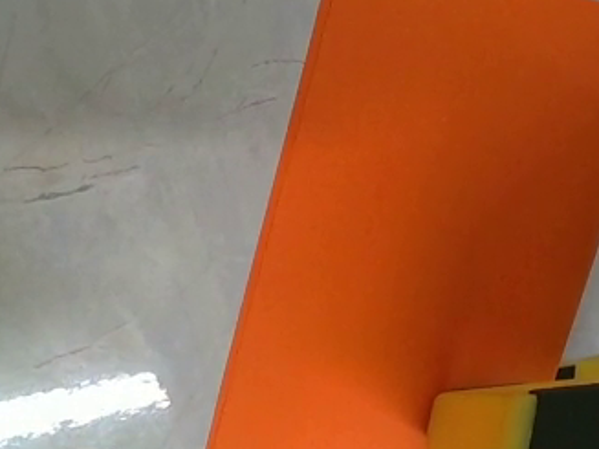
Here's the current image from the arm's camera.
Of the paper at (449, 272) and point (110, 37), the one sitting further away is the paper at (449, 272).
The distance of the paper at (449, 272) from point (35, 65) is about 10.8 cm.
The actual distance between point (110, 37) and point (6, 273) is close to 3.8 cm.
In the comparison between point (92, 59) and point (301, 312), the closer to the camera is point (92, 59).
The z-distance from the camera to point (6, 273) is 10.6 cm.
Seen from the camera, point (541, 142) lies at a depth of 17.9 cm.
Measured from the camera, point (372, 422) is 17.1 cm away.
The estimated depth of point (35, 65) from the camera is 9.9 cm.
